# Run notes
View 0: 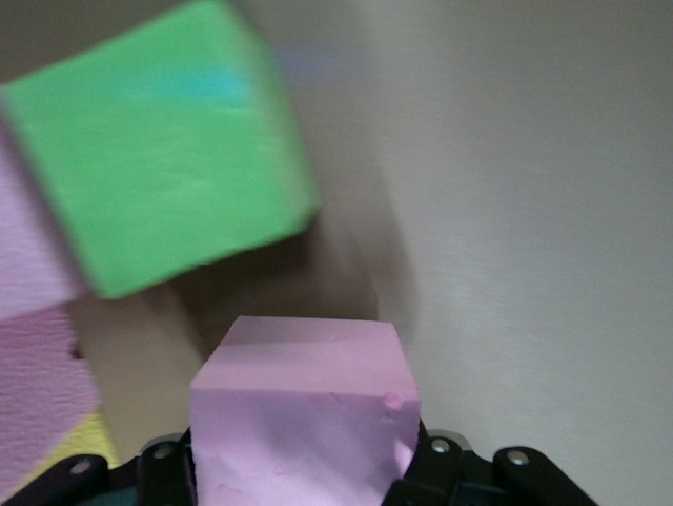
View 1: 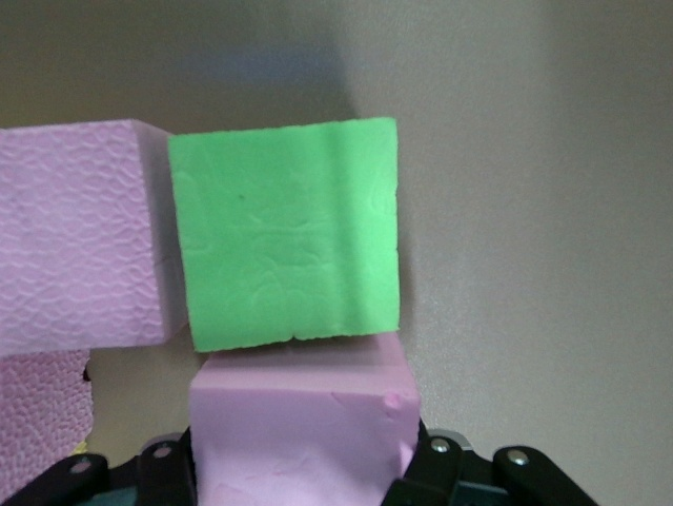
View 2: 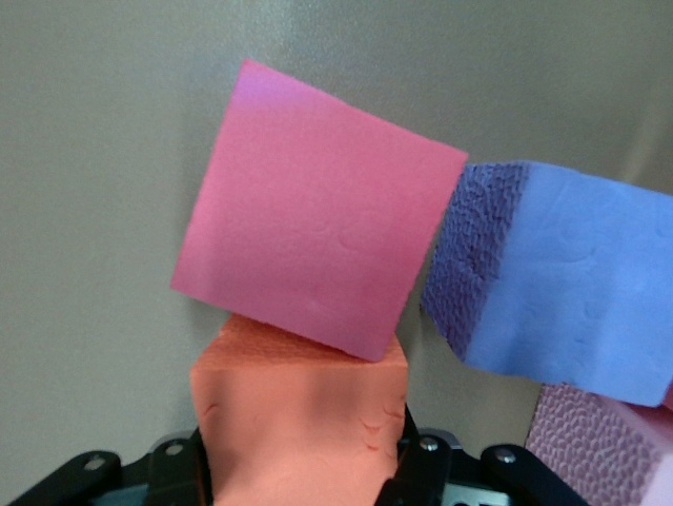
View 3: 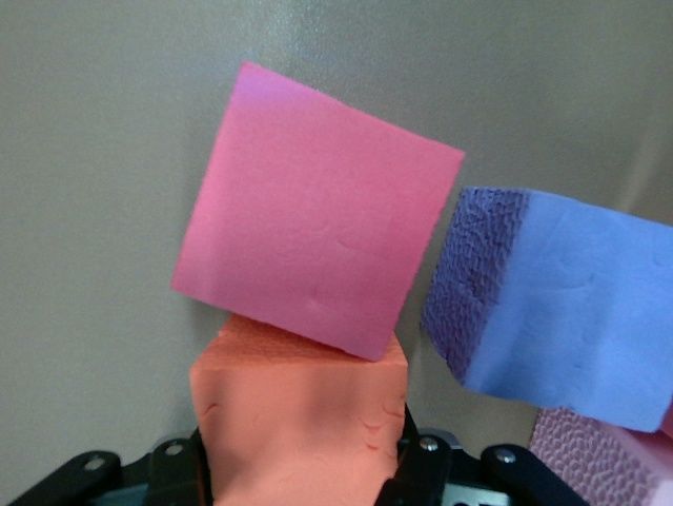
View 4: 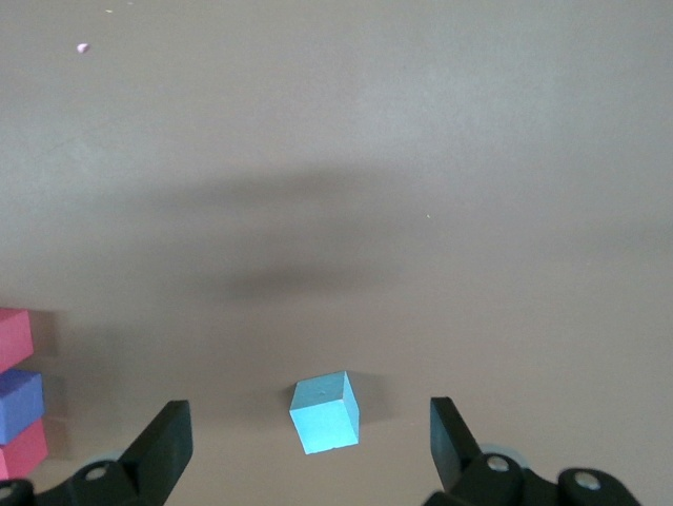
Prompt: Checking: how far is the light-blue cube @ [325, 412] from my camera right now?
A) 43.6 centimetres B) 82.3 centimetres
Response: A)

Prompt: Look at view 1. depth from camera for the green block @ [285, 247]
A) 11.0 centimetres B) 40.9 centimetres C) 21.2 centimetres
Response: A)

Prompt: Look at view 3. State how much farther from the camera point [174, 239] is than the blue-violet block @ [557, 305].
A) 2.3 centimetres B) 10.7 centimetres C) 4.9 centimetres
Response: C)

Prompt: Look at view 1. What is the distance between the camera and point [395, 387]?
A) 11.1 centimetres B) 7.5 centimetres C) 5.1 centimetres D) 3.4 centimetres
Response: A)

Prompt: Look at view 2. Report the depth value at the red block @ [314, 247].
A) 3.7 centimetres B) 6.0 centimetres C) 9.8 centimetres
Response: C)

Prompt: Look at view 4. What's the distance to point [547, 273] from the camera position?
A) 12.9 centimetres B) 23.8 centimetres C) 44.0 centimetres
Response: C)

